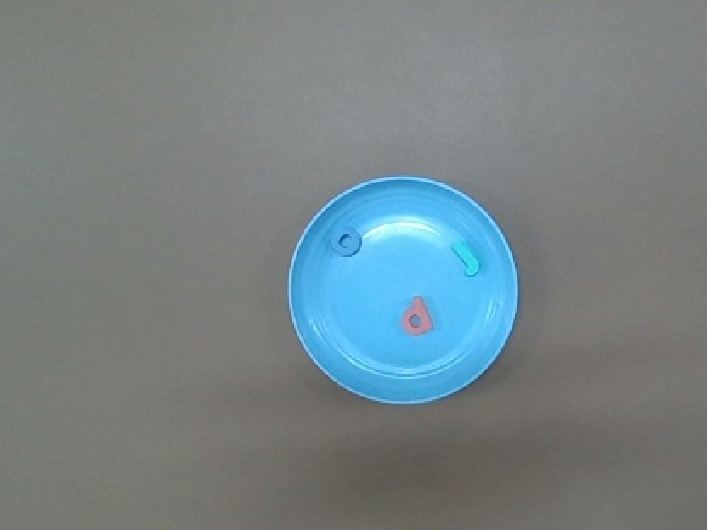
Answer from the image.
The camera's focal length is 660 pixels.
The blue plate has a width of 19.7cm.
